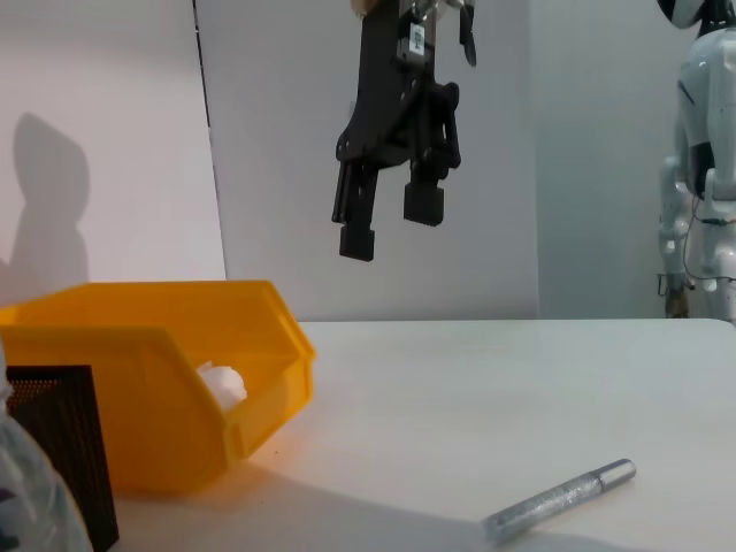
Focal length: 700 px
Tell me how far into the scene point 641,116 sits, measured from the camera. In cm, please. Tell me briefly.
The camera is separated from point 641,116 by 235.7 cm.
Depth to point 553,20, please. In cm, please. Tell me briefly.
Seen from the camera, point 553,20 lies at a depth of 235.6 cm.
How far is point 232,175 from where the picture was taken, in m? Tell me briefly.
Looking through the camera, point 232,175 is about 0.887 m away.
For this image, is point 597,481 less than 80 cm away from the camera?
yes
